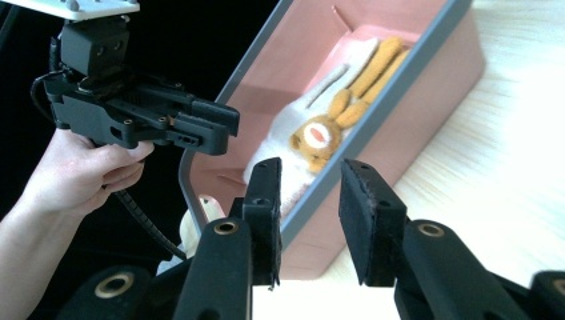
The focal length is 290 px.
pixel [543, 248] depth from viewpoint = 16.3cm
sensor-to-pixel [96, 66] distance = 21.2cm
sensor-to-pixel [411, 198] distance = 22.5cm
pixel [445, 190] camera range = 20.9cm
